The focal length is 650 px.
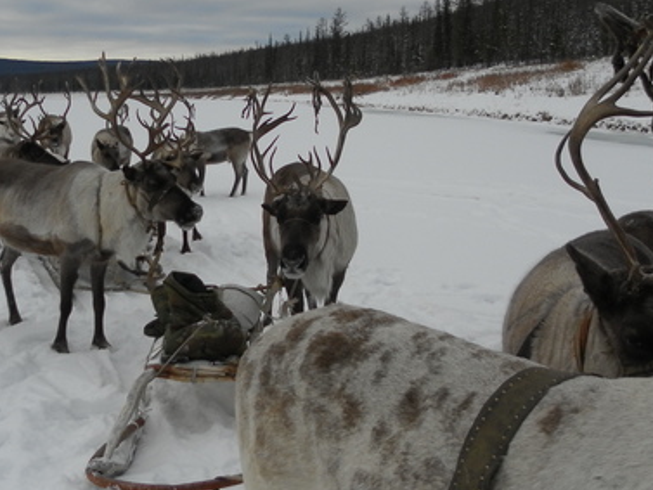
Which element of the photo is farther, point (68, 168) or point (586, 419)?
point (68, 168)

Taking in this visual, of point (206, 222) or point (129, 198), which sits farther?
point (206, 222)

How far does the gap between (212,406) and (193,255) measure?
473cm

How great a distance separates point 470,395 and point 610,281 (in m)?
1.15

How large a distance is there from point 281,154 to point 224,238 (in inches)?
410

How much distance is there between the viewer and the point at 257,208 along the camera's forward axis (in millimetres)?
12345

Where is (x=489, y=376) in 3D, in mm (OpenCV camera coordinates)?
(415, 338, 1775)

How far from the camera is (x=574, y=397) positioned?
1604mm

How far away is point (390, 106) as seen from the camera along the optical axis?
42.2 metres

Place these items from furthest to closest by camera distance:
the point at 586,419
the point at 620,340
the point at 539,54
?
the point at 539,54, the point at 620,340, the point at 586,419

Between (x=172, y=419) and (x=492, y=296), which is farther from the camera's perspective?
(x=492, y=296)

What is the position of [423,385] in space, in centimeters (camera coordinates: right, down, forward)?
(25, 37, 180)

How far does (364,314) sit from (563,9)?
8378 centimetres

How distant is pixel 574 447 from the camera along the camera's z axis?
1.50m

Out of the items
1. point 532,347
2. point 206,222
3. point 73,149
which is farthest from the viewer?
point 73,149

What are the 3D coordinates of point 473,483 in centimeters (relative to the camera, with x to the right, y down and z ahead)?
(32, 53, 153)

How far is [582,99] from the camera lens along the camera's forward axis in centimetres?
3097

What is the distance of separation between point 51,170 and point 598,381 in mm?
6021

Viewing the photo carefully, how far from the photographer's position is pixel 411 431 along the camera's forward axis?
1.71 metres

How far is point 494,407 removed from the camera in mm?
1609

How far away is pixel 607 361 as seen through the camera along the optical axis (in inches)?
105

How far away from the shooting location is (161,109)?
7323 mm

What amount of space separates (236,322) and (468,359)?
9.06 feet
